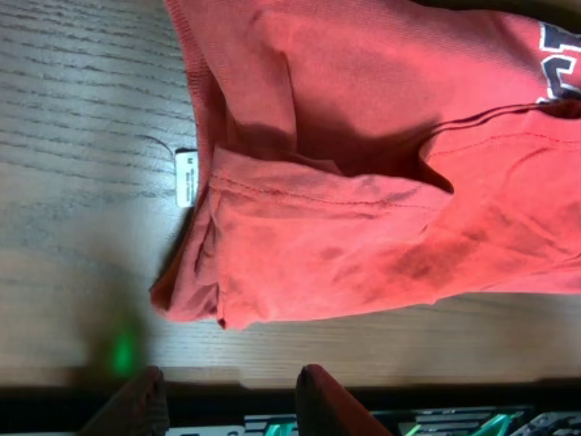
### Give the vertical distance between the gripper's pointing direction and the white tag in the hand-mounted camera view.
Up 0.7 inches.

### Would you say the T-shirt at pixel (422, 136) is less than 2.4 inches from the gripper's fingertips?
No.

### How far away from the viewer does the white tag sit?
Around 7.7 inches.

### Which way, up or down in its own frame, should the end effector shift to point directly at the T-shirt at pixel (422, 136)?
Up.

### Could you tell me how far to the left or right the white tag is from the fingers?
Left 0.8 inches.

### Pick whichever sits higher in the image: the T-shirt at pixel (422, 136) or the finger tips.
The T-shirt at pixel (422, 136).

